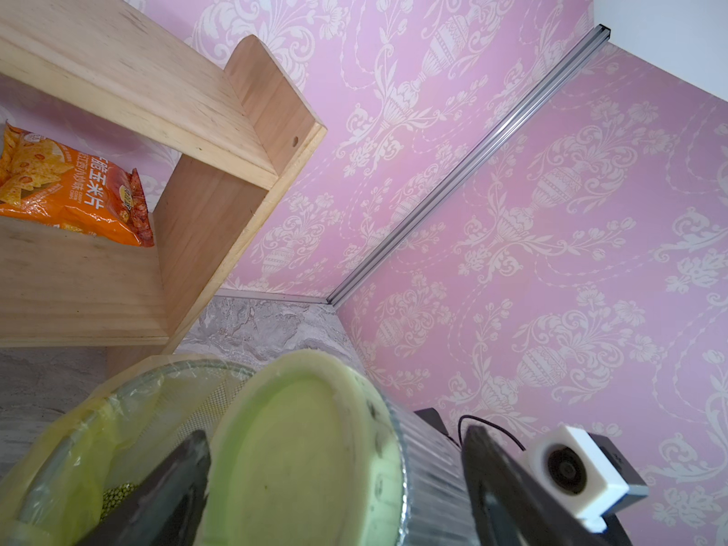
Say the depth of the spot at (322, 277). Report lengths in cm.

95.2cm

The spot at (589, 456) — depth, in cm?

16.9cm

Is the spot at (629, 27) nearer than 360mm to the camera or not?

No

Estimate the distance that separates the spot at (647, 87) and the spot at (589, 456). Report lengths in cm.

84.4cm

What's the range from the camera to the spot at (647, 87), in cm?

69.6cm

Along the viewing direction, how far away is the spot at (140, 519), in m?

0.060m

